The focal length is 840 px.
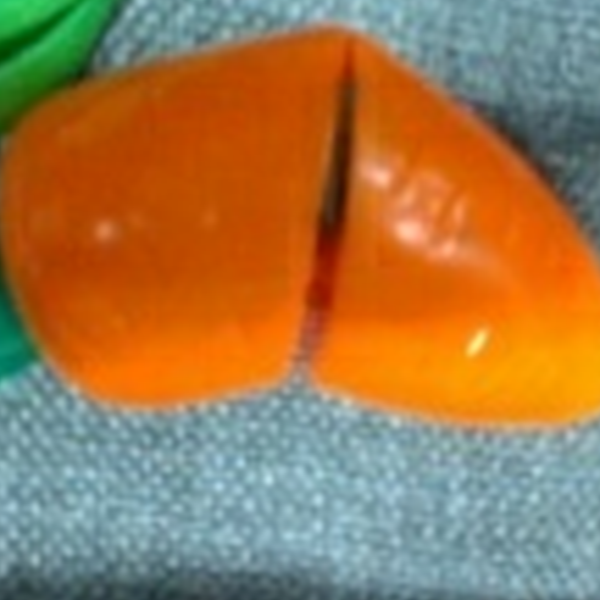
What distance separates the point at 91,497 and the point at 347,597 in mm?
36

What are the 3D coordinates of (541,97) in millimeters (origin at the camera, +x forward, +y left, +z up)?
(100, -29, 24)

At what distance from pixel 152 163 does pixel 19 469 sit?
2.17 inches

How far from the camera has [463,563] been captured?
110 millimetres

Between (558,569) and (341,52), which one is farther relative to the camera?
(558,569)

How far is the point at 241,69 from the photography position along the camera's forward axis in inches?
2.93

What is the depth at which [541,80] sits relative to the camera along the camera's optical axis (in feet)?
0.327

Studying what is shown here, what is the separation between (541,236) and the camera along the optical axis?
3.08 inches

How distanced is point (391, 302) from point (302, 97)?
0.020 meters

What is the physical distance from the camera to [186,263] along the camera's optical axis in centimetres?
7.2

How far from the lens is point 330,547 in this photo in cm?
11.1

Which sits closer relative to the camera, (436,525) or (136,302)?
(136,302)

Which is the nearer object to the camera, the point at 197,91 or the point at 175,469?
the point at 197,91

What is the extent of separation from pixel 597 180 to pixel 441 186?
0.121 ft

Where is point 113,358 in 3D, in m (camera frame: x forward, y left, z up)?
(0.076, 0.017, -0.005)

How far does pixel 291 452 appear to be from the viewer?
0.109 m

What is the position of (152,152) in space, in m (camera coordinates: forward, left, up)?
(0.072, 0.012, 0.012)

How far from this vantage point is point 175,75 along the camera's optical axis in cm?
7.6

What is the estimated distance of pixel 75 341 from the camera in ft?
0.247

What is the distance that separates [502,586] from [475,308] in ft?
0.171
